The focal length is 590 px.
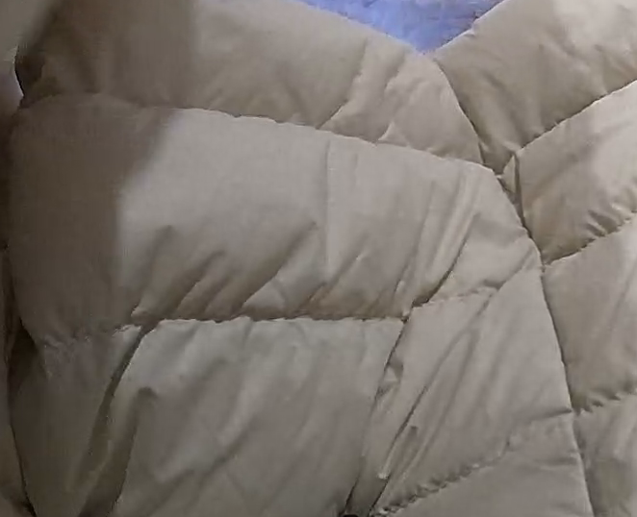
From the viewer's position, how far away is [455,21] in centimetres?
33.7

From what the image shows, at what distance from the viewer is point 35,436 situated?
88 millimetres

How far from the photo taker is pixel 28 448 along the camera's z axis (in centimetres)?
8.8

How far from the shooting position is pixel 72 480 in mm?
89
